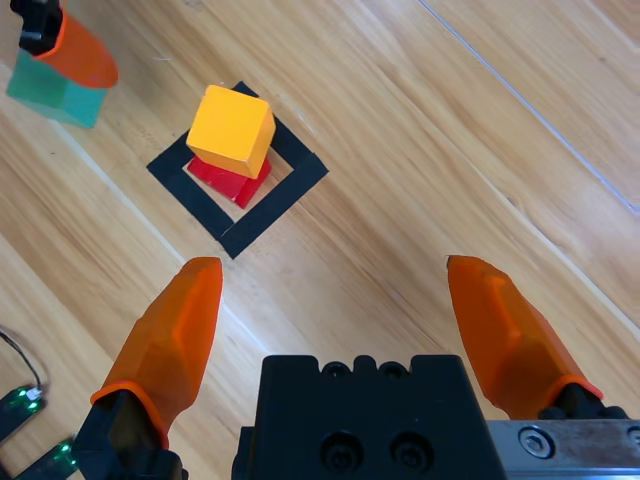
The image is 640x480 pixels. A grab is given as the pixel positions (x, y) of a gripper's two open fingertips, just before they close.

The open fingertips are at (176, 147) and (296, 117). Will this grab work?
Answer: Yes

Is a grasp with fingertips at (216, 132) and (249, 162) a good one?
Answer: No

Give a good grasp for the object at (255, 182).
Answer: [[188, 106], [278, 189]]

